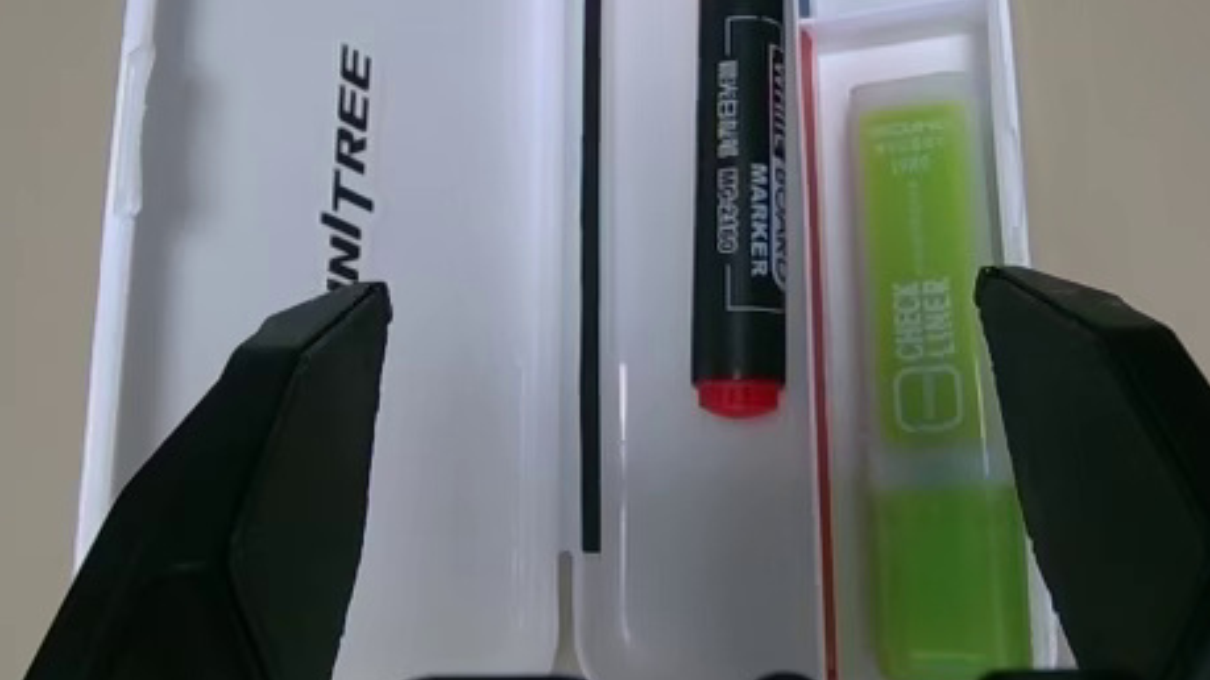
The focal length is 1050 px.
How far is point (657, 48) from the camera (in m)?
0.225
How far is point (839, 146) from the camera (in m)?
0.206
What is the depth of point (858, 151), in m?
0.201
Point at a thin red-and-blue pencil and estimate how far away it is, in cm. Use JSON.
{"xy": [821, 430], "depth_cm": 19.5}
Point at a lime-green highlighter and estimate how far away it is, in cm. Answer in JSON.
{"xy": [929, 404], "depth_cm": 18.4}
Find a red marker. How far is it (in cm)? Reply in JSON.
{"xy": [742, 204], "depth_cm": 20.2}
